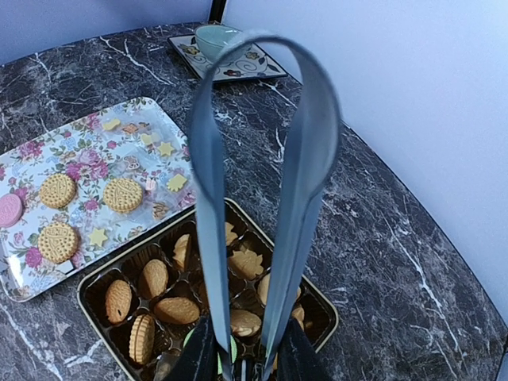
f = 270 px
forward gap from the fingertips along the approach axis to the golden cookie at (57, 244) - 12.9 centimetres.
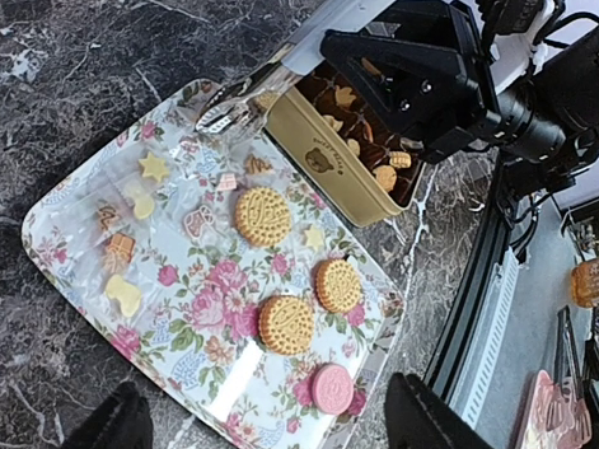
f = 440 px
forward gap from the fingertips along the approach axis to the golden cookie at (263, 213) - 23.9 centimetres.
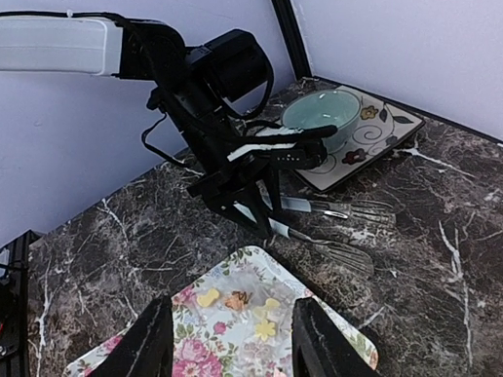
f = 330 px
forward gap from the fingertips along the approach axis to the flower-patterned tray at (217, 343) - 12.2 centimetres.
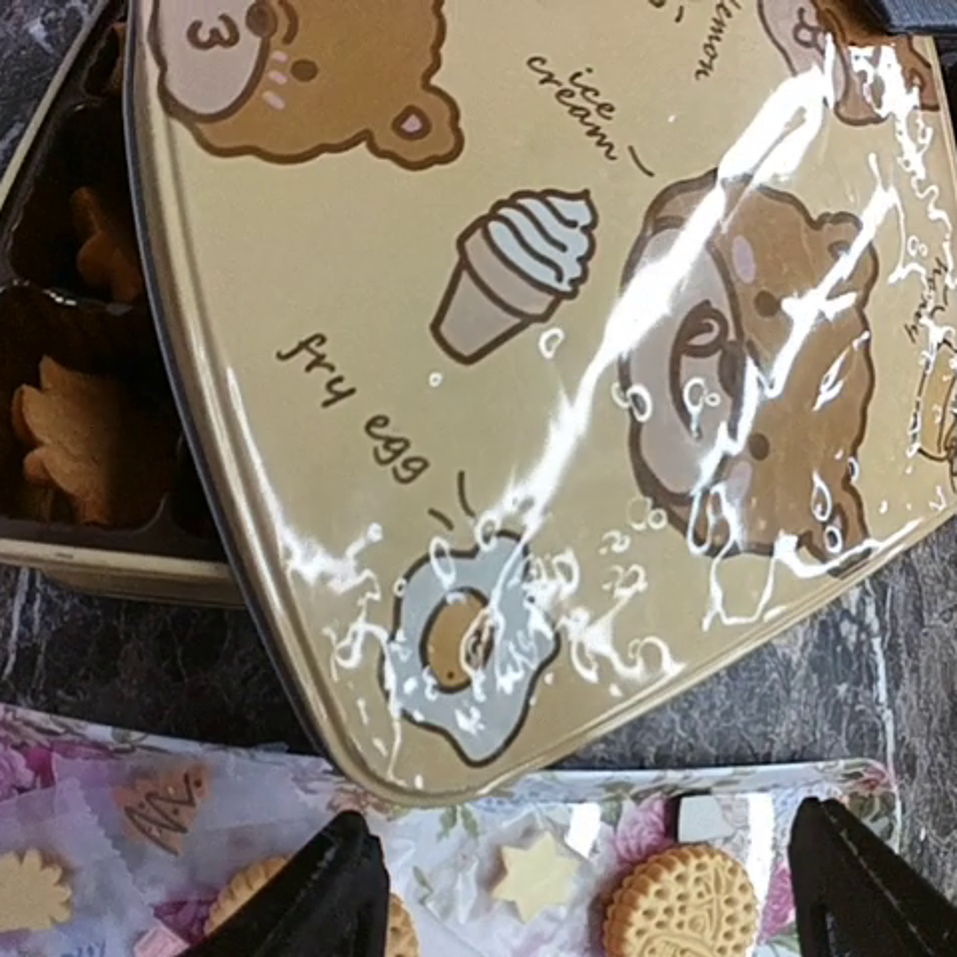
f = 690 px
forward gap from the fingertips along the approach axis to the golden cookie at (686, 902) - 3.5 centimetres.
